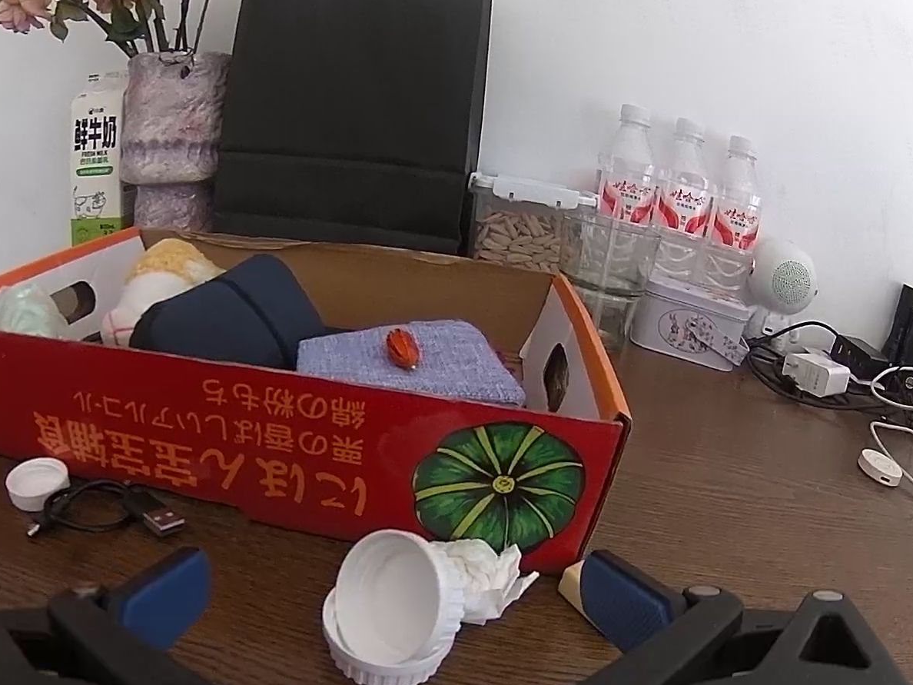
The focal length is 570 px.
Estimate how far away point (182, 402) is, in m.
0.20
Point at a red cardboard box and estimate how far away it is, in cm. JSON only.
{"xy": [312, 454], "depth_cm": 20.1}
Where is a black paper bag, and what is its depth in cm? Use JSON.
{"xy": [355, 101], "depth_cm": 47.3}
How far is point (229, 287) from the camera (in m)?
0.27
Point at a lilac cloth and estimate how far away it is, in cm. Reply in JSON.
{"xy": [457, 364], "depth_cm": 26.4}
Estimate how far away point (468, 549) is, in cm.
19.3
